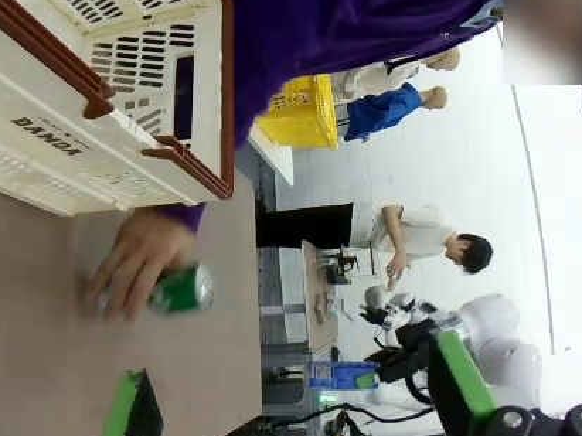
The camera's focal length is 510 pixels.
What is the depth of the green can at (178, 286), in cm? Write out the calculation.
Actual span: about 4.4 cm
Endpoints: (177, 270), (182, 311)
Span in the image = sqrt((182 - 177)^2 + (311 - 270)^2) = 41 px
Distance from the camera = focal length * actual span / span in the image = 510 * 4.4 / 41 = 54.7 cm
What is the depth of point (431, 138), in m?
3.33
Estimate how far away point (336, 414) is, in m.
2.10
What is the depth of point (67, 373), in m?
0.45
